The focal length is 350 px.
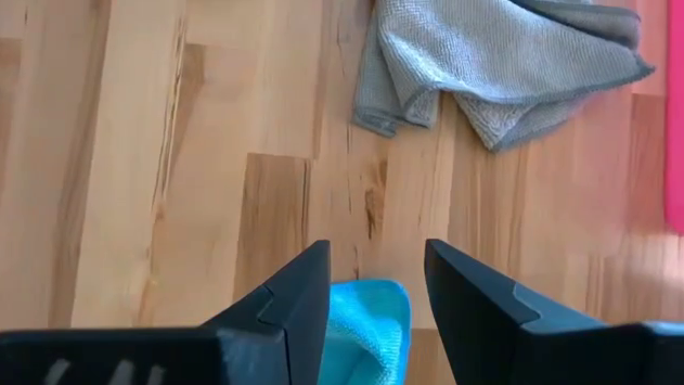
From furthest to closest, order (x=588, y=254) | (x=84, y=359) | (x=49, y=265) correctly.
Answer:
(x=588, y=254) → (x=49, y=265) → (x=84, y=359)

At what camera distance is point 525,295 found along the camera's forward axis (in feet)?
0.225

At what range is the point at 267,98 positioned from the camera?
0.727 feet

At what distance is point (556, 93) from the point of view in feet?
0.755

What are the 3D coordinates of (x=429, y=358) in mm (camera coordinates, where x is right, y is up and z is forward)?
(57, -107, 224)

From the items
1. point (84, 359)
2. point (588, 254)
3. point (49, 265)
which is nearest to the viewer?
point (84, 359)

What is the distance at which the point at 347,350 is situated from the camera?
20.3 cm

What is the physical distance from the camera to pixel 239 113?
219mm

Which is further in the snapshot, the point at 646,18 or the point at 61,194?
the point at 646,18

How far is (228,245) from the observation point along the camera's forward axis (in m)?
0.214

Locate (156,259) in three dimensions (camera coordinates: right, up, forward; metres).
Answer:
(-0.110, -0.040, 0.208)

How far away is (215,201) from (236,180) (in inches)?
0.71

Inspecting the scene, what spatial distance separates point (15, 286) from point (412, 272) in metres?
0.231

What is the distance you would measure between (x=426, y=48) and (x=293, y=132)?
0.100 meters

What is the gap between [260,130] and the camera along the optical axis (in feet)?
0.722

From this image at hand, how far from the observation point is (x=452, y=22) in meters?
0.229

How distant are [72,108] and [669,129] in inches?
15.76

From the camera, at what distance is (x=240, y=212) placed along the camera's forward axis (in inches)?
8.50

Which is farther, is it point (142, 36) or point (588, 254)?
point (588, 254)

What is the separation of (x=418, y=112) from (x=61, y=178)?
0.220 meters

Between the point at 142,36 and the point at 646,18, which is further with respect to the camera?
the point at 646,18

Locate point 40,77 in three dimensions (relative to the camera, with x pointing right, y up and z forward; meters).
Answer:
(-0.176, 0.067, 0.206)

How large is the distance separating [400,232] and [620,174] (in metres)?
0.169
